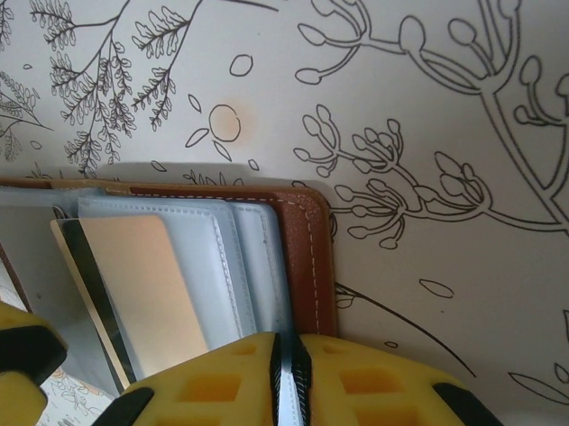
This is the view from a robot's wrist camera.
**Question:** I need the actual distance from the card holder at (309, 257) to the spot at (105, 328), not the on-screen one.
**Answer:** Around 89 mm.

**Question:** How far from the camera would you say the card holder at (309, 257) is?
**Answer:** 81 mm.

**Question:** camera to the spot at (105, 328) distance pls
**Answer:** 126 mm from the camera.

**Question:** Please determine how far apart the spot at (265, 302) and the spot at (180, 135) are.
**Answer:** Straight line: 47 mm.

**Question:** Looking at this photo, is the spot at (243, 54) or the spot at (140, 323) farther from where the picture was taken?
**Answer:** Looks like the spot at (140, 323).

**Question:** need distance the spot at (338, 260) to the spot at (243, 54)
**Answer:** approx 50 mm

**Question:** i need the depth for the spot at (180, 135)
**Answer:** 90 mm or so.

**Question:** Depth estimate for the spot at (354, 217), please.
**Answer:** Maybe 75 mm.

